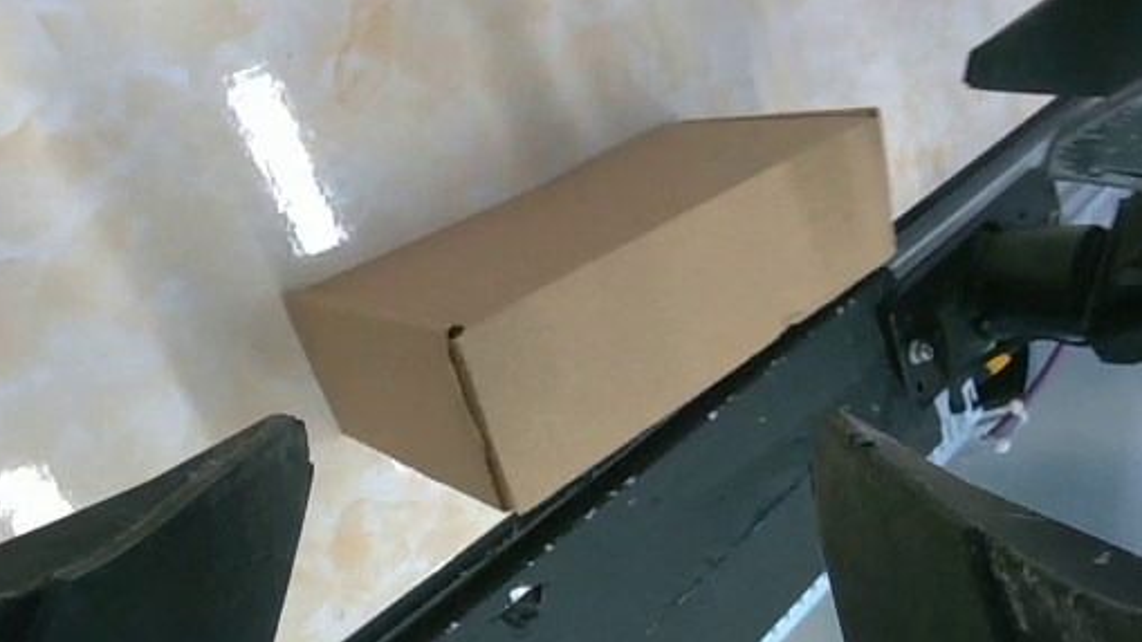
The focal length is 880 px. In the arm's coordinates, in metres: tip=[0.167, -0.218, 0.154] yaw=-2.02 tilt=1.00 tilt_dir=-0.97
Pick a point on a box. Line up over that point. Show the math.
Box: at (505, 349)
Spot straight below the gripper: (263, 363)
Gap right in the image ≈ 0.027 m
Gap up in the image ≈ 0.009 m
Image right, in the arm's axes = (cos(yaw), sin(yaw)) = (cos(-2.02), sin(-2.02)) = (-0.434, -0.901)
Image up, in the arm's axes = (-sin(yaw), cos(yaw)) = (0.901, -0.434)
Move = gap right * image right + gap up * image up = 0.027 * (-0.434, -0.901) + 0.009 * (0.901, -0.434) = (-0.004, -0.028) m
Goal = tip + move = (0.167, -0.218) + (-0.004, -0.028) = (0.163, -0.246) m
Length of the move = sqrt((-0.004)^2 + (-0.028)^2) = 0.028 m
Lined up before the move (within 0.02 m)? 0.028 >= 0.02, so no
